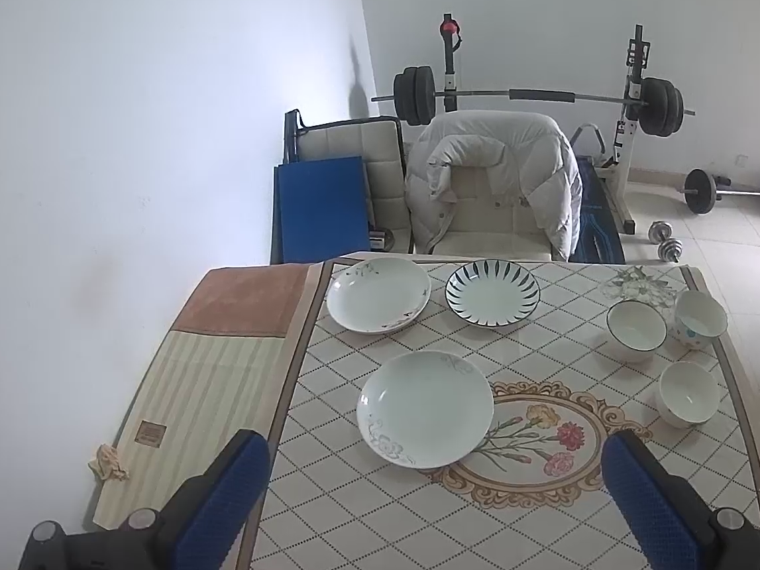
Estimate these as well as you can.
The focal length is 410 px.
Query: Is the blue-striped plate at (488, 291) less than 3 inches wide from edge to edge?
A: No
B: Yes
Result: A
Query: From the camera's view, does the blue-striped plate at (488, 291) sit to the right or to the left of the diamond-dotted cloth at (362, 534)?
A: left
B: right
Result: B
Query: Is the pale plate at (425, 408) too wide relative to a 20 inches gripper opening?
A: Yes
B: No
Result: B
